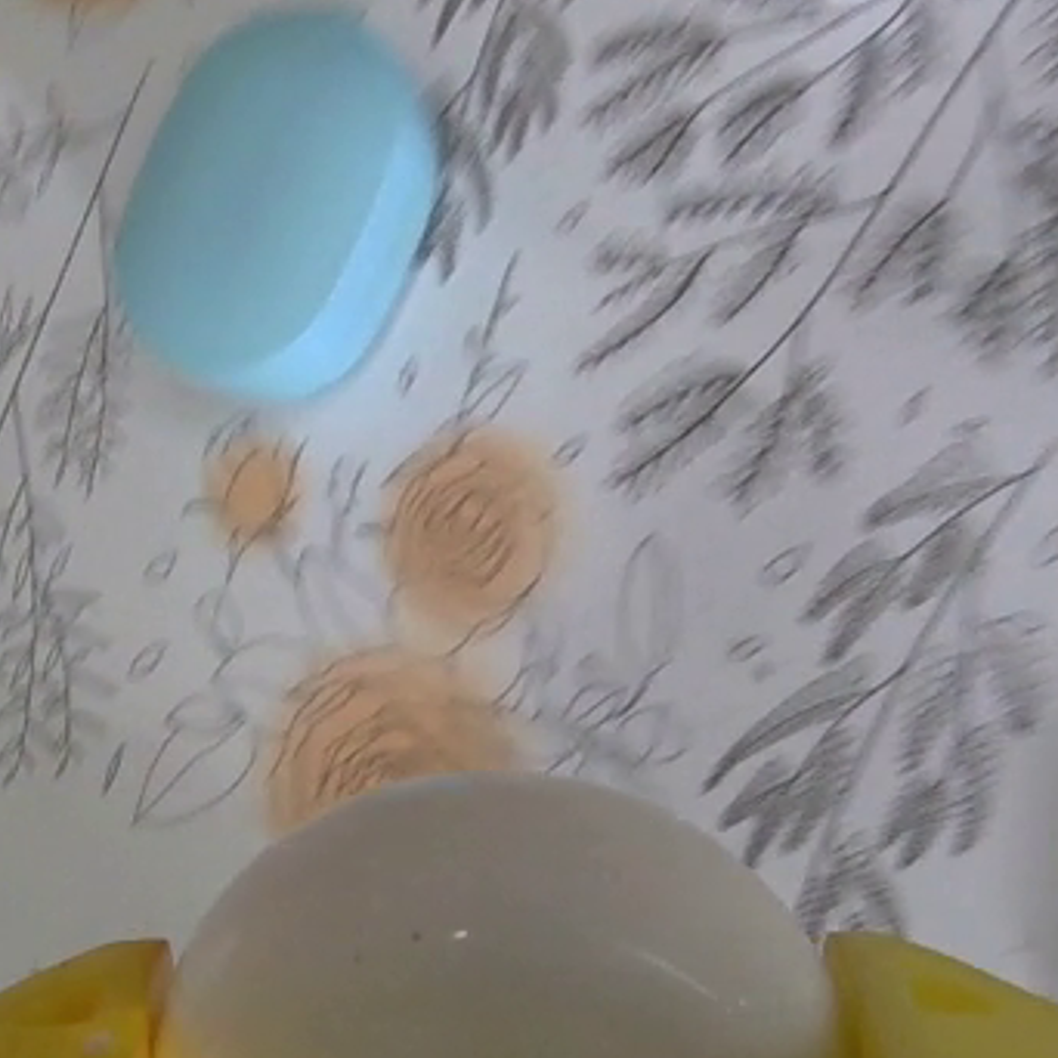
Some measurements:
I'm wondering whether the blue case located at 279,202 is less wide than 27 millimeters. no
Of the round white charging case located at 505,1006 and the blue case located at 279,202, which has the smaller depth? round white charging case
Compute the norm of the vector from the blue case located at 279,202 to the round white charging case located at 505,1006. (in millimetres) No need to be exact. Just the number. 136
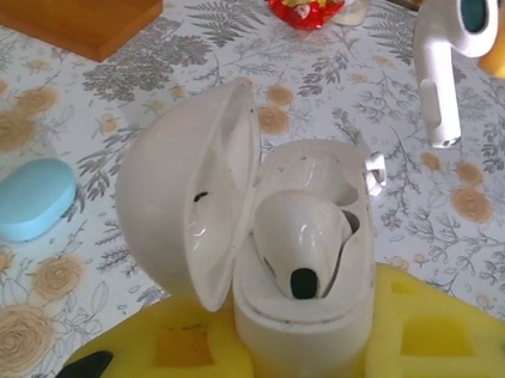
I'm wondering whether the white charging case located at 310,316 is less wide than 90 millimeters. yes
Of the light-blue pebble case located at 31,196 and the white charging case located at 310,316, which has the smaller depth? white charging case
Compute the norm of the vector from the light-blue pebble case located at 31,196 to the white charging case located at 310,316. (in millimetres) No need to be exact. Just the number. 303
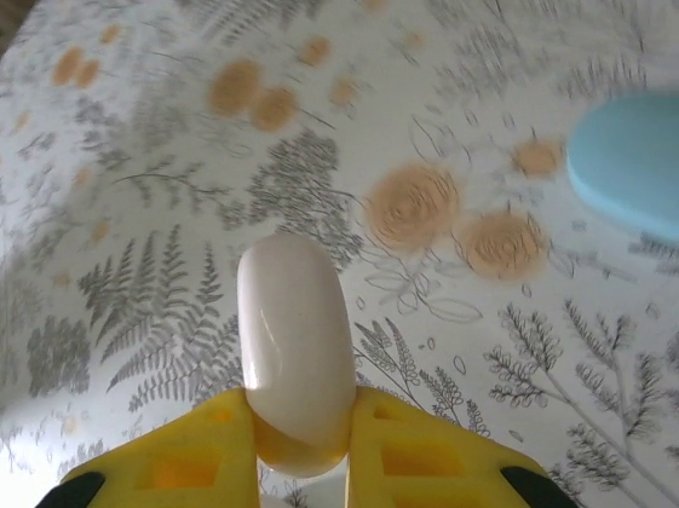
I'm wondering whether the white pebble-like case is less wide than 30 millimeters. yes
